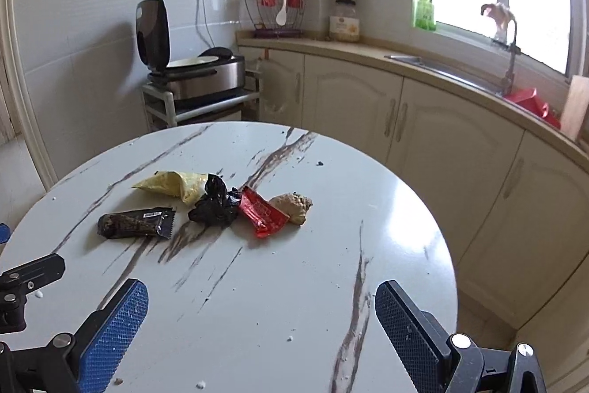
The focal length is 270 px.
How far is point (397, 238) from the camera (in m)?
0.240
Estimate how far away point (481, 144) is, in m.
0.549
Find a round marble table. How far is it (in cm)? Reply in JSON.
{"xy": [262, 363], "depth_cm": 15.8}
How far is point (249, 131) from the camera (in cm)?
43.2
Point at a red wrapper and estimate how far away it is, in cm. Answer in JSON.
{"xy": [262, 212], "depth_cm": 26.4}
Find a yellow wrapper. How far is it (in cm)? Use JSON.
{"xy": [172, 185], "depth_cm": 28.8}
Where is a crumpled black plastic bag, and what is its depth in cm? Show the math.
Position in the image: (216, 207)
Edges: (206, 226), (226, 187)
Size in the image = √((226 − 206)² + (226 − 187)²) = 44 px
Real size ≈ 4.3 cm
Depth = focal length × real size / size in the image = 270 × 4.3 / 44 = 26.4 cm
